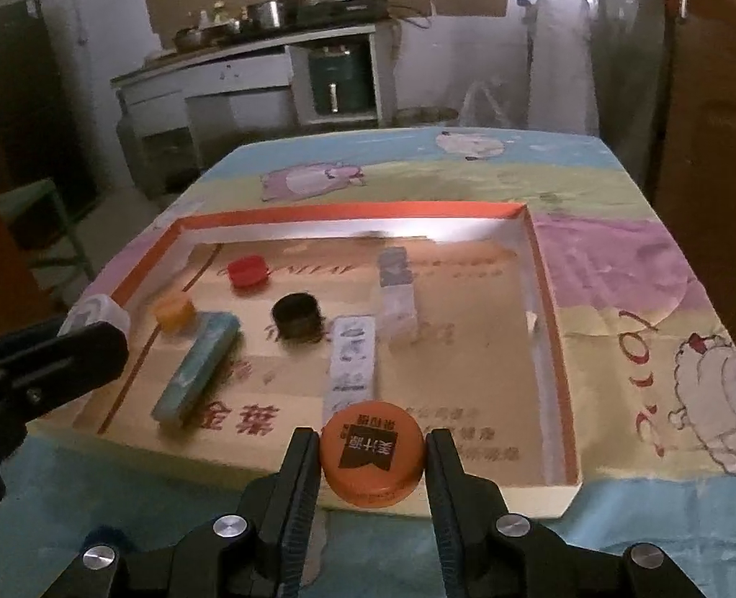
[request] The tablecloth seen at (684, 523) is how far from the camera, in inches? A rough figure will do. Number only.
[reply] 6
[request] Is the gap between the camera and point (290, 293) smaller than 30 inches? Reply YES or NO.
[reply] YES
[request] closest to cam between point (14, 140) and point (158, 499)?
[reply] point (158, 499)
